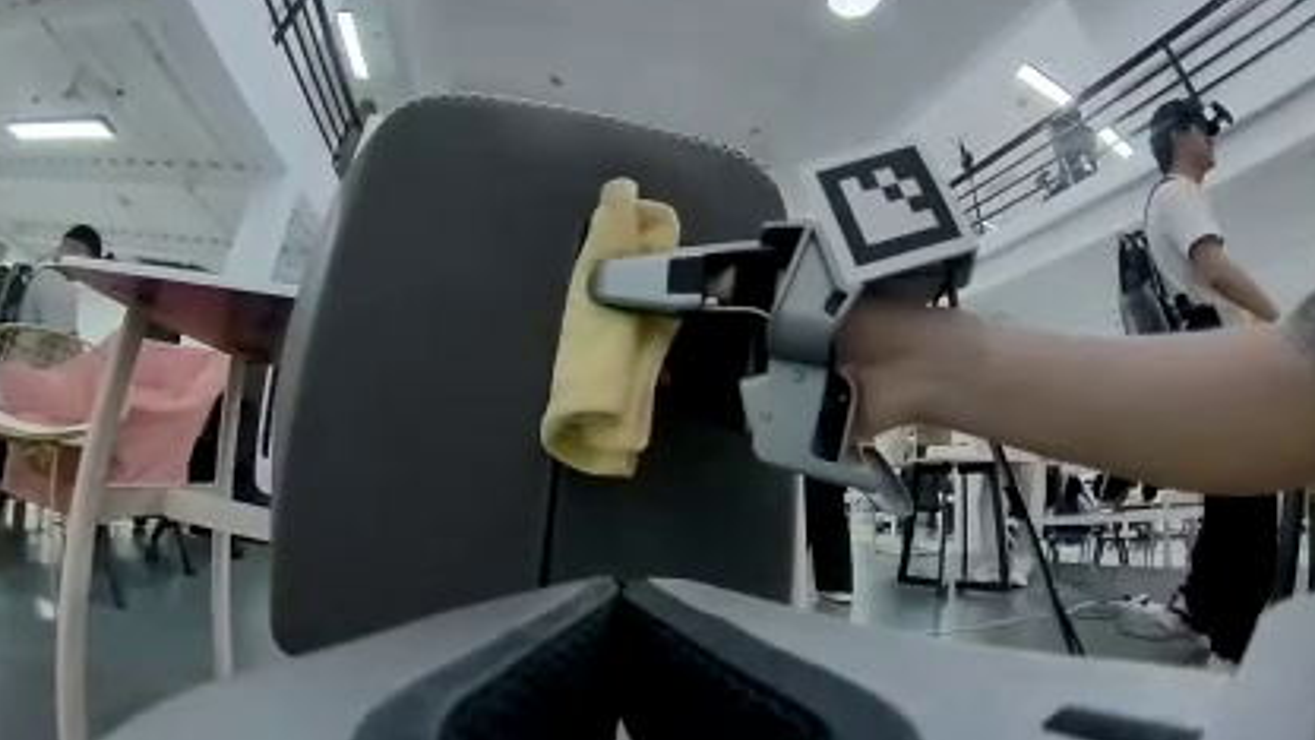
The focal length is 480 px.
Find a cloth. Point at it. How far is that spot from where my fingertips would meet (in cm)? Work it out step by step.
Where the fingertips would meet: at (653, 575), depth ≈ 11.0 cm
Cloth: at (611, 352), depth ≈ 25.1 cm
Forward = object depth − fingertip depth = 25.1 − 11.0 = 14.1 cm
Right of the fingertips ≈ -1.3 cm
Down from the fingertips ≈ -5.5 cm
Distance = √(forward² + right² + down²) = √(14.1² + (-1.3)² + (-5.5)²) = 15.2 cm
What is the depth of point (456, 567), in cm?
27.9
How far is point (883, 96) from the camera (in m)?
5.597
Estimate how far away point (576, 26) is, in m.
5.520
